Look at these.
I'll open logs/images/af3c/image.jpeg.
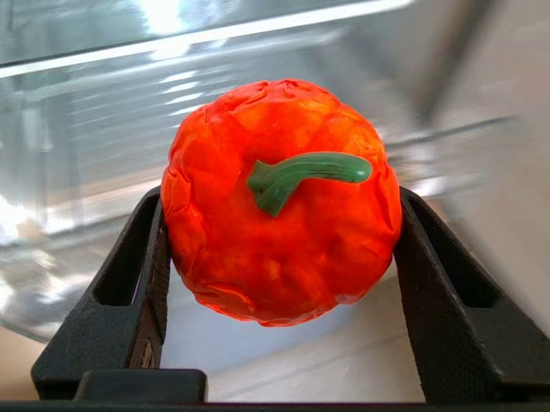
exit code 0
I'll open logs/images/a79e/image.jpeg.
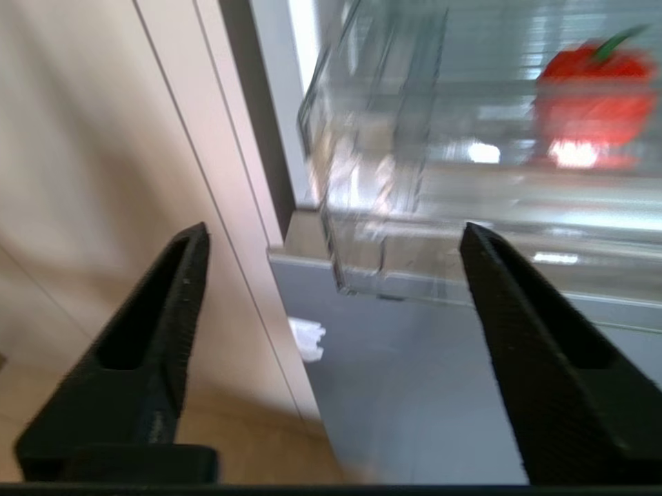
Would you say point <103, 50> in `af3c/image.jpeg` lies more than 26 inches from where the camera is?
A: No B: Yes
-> A: No
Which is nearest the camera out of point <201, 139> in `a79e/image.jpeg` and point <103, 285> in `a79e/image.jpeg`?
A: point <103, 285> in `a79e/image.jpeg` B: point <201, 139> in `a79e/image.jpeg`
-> B: point <201, 139> in `a79e/image.jpeg`
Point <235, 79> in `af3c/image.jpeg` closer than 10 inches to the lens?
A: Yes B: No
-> B: No
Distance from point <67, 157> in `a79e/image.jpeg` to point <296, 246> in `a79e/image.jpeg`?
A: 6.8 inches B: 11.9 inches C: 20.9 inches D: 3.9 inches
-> B: 11.9 inches
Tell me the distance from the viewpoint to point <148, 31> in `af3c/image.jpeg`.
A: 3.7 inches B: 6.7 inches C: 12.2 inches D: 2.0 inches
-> C: 12.2 inches
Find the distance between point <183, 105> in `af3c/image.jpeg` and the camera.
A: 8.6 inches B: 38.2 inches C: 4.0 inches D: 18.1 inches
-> D: 18.1 inches
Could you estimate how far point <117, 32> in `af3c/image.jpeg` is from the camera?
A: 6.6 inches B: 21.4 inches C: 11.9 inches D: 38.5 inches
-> C: 11.9 inches
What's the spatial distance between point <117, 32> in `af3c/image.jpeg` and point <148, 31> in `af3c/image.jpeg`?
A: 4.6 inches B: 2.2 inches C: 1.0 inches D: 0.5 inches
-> C: 1.0 inches
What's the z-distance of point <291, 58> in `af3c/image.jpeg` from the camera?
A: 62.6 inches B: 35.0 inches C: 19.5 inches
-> C: 19.5 inches
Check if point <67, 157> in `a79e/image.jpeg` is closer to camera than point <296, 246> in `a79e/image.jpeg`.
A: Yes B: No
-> B: No
